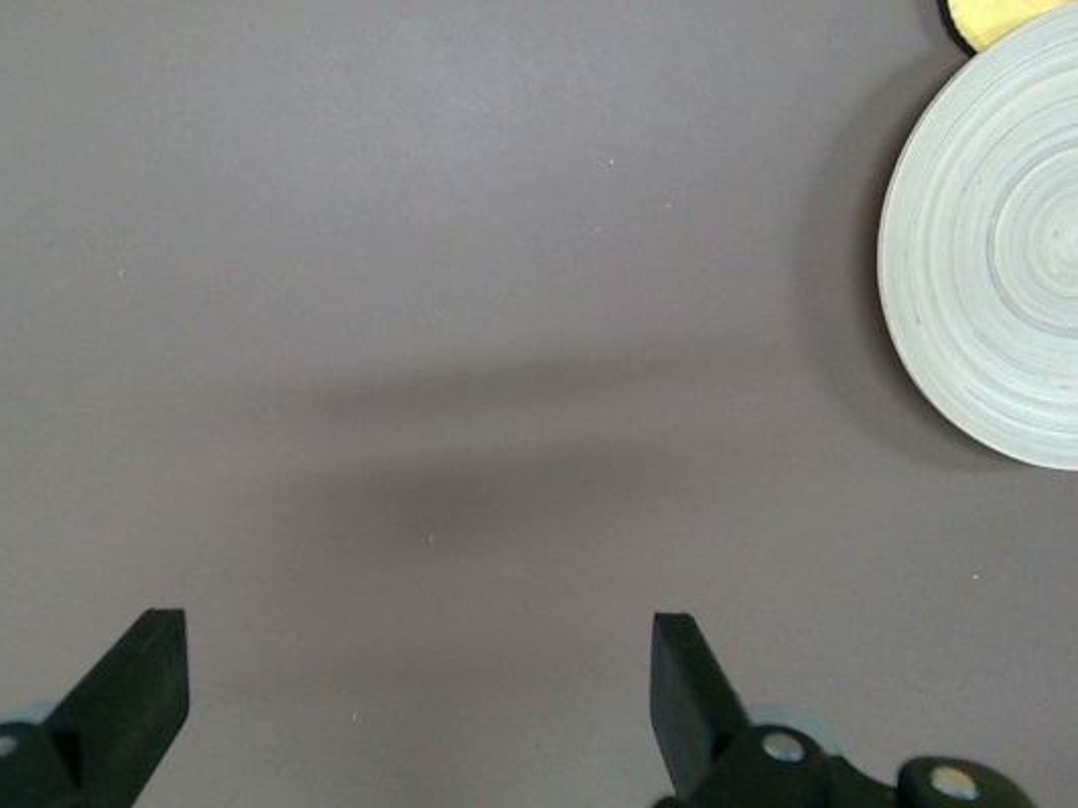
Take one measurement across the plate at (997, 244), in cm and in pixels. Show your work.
Actual size ≈ 26.1 cm
Opposite edges: (997, 41), (997, 449)
Apparent size = 449 - 41 = 408 px
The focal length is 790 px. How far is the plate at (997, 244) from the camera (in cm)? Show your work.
Depth = focal length × actual size / apparent size = 790 × 26.1 / 408 = 50.5 cm
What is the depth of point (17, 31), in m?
0.500
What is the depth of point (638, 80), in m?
0.502
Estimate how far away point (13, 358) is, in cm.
53.5
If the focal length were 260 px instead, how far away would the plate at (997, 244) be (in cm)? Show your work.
Depth = focal length × actual size / apparent size = 260 × 26.1 / 408 = 16.6 cm
